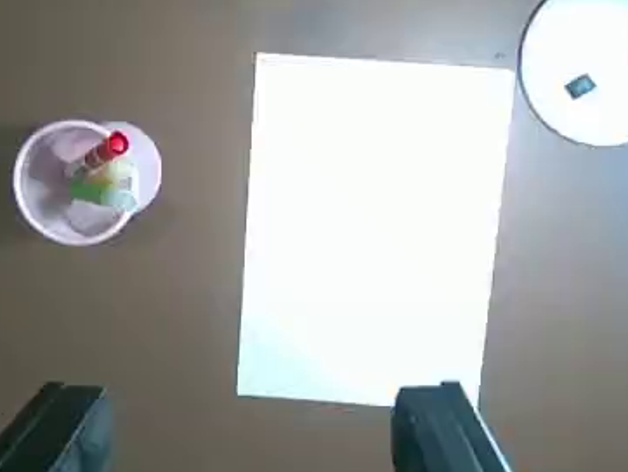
depth reading for the point at (x=471, y=186):
56.4 cm
point-to-point distance the point at (x=503, y=169)–the point at (x=597, y=235):
9.9 cm
d(the point at (x=51, y=209), the point at (x=471, y=186)):
33.9 cm
the point at (x=106, y=231) depth value:
48.2 cm
measured depth of the point at (x=51, y=209):
51.3 cm
